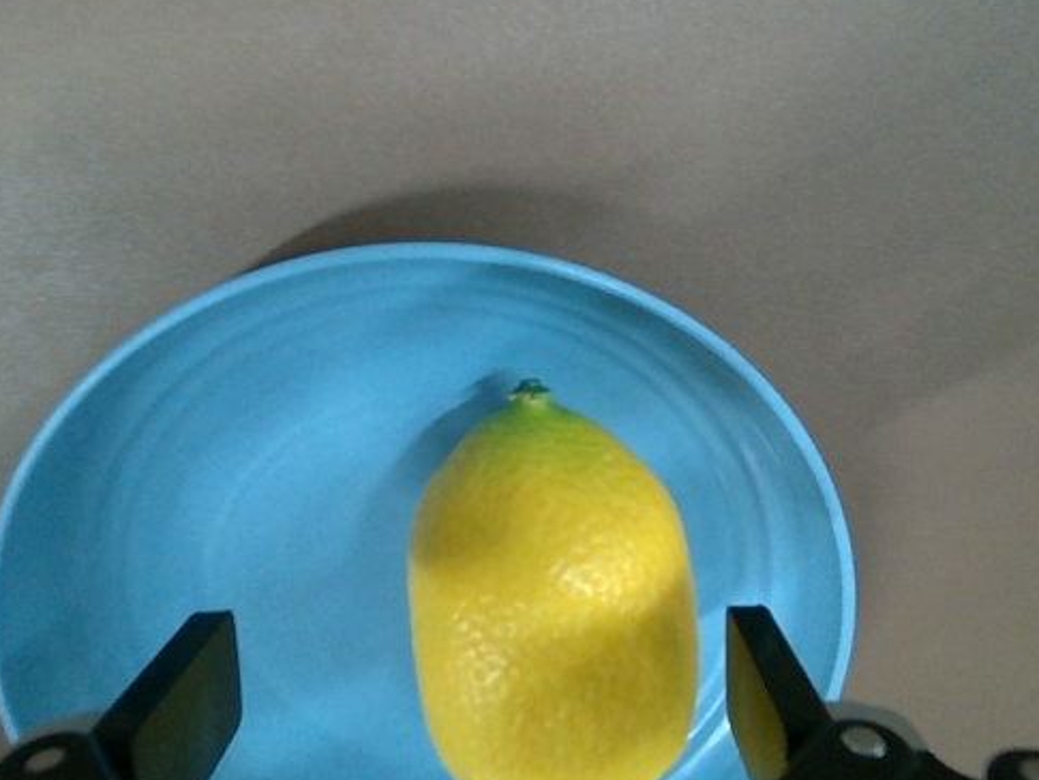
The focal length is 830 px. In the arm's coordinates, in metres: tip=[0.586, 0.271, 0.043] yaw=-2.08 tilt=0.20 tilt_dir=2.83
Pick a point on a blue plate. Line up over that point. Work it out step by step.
Blue plate: at (170, 489)
Where the gripper would land: (484, 620)
Offset right in the picture ≈ -0.077 m
Offset up in the picture ≈ 0.005 m
Picture right, in the arm's axes = (cos(yaw), sin(yaw)) = (cos(-2.08), sin(-2.08)) = (-0.487, -0.873)
Picture up, in the arm's axes = (-sin(yaw), cos(yaw)) = (0.873, -0.487)
Move = offset right × picture right + offset up × picture up = -0.077 × (-0.487, -0.873) + 0.005 × (0.873, -0.487) = (0.042, 0.065) m
New position = tip + move = (0.586, 0.271) + (0.042, 0.065) = (0.628, 0.336) m
Length of the move = √(0.042² + 0.065²) = 0.077 m
Lined up already (within 0.02 m)? 0.077 ≥ 0.02, so no
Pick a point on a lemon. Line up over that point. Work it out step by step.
Lemon: at (553, 605)
Where the gripper would land: (484, 620)
Offset right in the picture ≈ 0.013 m
Offset up in the picture ≈ 0.007 m
Picture right, in the arm's axes = (cos(yaw), sin(yaw)) = (cos(-2.08), sin(-2.08)) = (-0.487, -0.873)
Picture up, in the arm's axes = (-sin(yaw), cos(yaw)) = (0.873, -0.487)
Move = offset right × picture right + offset up × picture up = 0.013 × (-0.487, -0.873) + 0.007 × (0.873, -0.487) = (0.000, -0.015) m
New position = tip + move = (0.586, 0.271) + (0.000, -0.015) = (0.586, 0.256) m
Length of the move = √(0.000² + (-0.015)²) = 0.015 m
Lined up already (within 0.02 m)? 0.015 < 0.02, so yes
